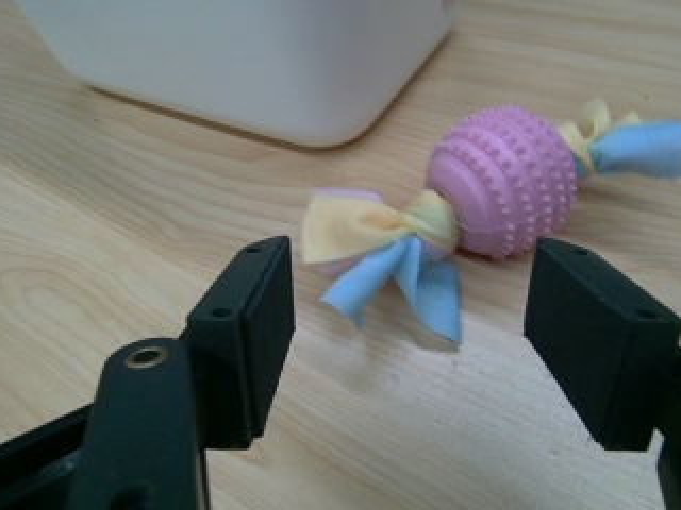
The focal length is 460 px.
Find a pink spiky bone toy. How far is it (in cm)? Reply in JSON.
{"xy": [511, 162], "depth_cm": 16.0}
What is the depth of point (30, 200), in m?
0.26
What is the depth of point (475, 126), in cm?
17.0
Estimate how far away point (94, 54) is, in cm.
26.9
